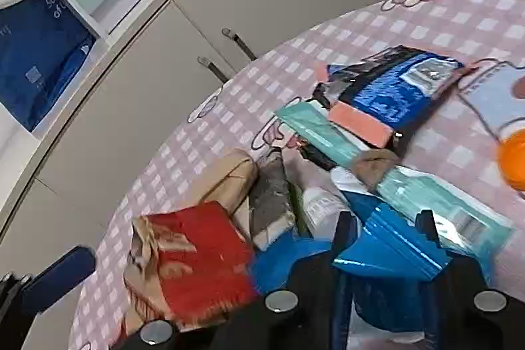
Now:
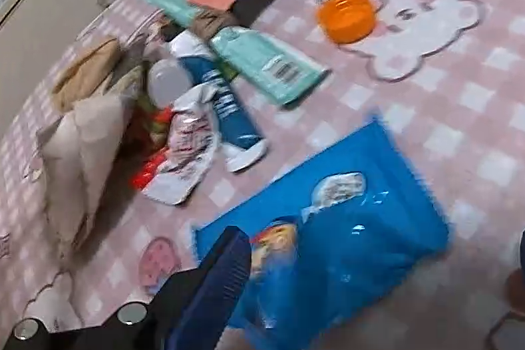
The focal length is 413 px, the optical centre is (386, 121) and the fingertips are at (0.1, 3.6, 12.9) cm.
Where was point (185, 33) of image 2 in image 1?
[340, 170]
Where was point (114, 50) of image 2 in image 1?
[250, 172]
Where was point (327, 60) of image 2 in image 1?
[509, 211]
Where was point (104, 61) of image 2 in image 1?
[240, 184]
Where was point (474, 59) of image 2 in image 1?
out of view
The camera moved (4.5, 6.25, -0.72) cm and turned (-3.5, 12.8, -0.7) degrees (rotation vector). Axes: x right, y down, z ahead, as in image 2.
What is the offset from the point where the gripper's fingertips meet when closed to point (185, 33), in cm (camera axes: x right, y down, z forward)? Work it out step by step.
Match in image 1: (340, 170)
Lens distortion: too large to triangulate
Depth by eye ≈ 22.1 cm
Right of the camera ≈ -12.0 cm
Down from the camera ≈ -5.2 cm
Offset = (right, down, depth) - fingertips = (-12.0, -5.2, 22.1) - (0.1, 3.6, 12.9) = (-12.1, -8.8, 9.2) cm
If I closed now, would that point be between the fingertips? no
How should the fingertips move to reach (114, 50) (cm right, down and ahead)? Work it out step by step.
Match in image 1: (250, 172)
Lens distortion: too large to triangulate
Depth by eye ≈ 22.2 cm
Right of the camera ≈ -17.6 cm
Down from the camera ≈ -4.6 cm
Offset = (right, down, depth) - fingertips = (-17.6, -4.6, 22.2) - (0.1, 3.6, 12.9) = (-17.7, -8.2, 9.3) cm
If I closed now, would that point be between the fingertips? no
